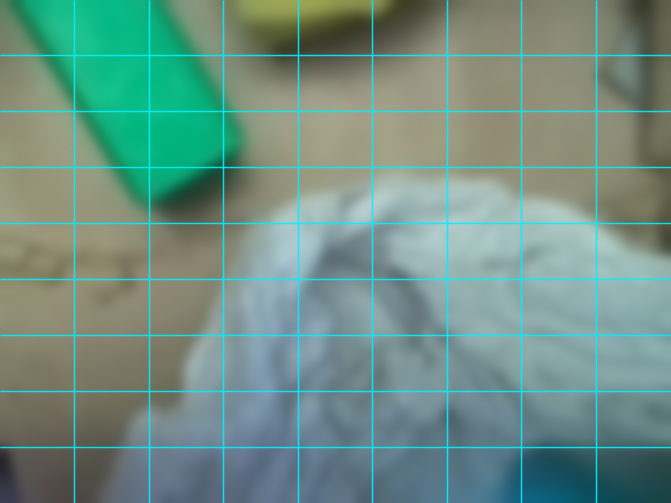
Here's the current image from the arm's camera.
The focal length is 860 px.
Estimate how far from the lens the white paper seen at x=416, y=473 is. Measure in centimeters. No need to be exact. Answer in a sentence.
I'd estimate 11cm.
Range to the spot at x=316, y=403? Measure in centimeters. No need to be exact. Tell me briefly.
Estimated at 11cm.
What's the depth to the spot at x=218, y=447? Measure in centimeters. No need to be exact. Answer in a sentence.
The spot at x=218, y=447 sits about 11cm away.
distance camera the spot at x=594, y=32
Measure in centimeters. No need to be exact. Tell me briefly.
Depth: 13cm.
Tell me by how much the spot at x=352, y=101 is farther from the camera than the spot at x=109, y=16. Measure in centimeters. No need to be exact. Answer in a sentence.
That's about 3cm.
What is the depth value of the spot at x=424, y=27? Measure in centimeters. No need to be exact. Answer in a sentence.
That's 13cm.
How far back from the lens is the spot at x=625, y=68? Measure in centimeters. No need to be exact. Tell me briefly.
13cm.
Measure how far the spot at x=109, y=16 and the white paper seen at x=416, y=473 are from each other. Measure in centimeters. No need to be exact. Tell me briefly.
Around 7cm.
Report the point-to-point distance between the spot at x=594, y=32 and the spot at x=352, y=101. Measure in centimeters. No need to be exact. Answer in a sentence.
They're about 4cm apart.
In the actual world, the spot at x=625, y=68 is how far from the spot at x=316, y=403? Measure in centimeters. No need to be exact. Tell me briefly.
approx 7cm
